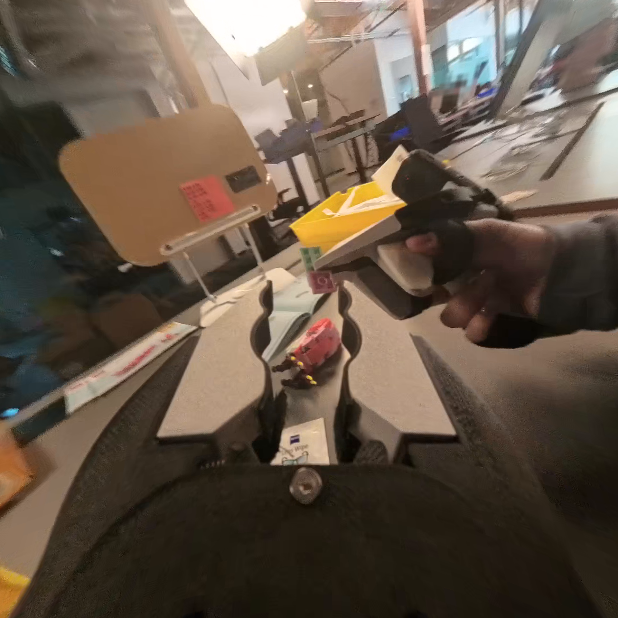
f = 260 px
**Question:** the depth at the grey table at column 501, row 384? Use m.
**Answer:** 0.212 m.

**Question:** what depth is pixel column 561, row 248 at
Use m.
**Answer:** 0.160 m.

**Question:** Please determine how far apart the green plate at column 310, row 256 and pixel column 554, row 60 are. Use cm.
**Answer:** 237.5 cm.

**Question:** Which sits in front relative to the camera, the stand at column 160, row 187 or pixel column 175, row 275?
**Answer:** The stand at column 160, row 187.

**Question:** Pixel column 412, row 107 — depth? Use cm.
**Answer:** 196.9 cm.

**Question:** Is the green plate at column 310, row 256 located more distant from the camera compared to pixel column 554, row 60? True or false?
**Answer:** False.

